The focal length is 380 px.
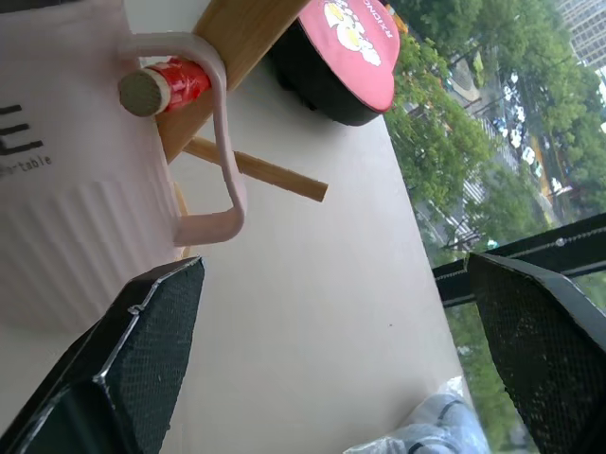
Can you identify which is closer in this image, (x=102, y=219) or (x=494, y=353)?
(x=494, y=353)

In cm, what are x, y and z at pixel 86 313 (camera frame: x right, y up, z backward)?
(-8.9, -3.7, -15.6)

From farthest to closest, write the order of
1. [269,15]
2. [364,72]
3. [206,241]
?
1. [364,72]
2. [206,241]
3. [269,15]

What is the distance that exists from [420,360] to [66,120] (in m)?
0.371

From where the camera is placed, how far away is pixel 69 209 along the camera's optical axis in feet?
0.395

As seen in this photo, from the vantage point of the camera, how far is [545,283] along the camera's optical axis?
0.071m

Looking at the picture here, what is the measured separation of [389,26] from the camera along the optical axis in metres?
0.489

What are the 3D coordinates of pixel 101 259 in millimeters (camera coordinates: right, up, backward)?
(-74, -13, -141)

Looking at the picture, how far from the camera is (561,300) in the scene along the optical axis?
67 mm

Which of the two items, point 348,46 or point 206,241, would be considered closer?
point 206,241

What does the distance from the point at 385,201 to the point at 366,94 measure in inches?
5.80

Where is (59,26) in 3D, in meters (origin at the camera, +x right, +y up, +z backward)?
(-0.063, 0.053, -0.098)

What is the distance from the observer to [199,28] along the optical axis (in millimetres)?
115

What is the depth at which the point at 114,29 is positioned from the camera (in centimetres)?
10.8

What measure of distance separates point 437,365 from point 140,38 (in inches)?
15.78

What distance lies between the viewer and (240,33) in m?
0.114

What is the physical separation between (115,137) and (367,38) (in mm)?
393

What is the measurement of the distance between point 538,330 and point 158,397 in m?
0.076

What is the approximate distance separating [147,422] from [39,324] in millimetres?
122

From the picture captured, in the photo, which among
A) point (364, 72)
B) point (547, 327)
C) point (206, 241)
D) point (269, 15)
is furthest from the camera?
point (364, 72)

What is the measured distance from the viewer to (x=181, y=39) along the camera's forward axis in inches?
4.36

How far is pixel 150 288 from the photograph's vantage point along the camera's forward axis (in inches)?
2.88

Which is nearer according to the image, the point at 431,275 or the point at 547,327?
the point at 547,327
